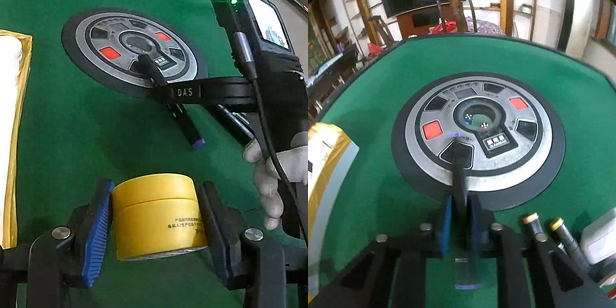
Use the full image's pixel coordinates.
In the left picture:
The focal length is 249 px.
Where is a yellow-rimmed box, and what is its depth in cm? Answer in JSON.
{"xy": [20, 101], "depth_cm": 17.4}
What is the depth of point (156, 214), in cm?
9.4
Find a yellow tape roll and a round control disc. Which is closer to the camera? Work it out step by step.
Yellow tape roll: at (158, 216), depth ≈ 9.4 cm
Round control disc: at (134, 59), depth ≈ 33.8 cm
Compare the depths: 9.4 < 33.8
Closer to the camera: yellow tape roll
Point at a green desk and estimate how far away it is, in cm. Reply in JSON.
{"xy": [79, 146], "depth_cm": 22.0}
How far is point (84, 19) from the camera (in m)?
0.364
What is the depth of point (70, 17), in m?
0.354
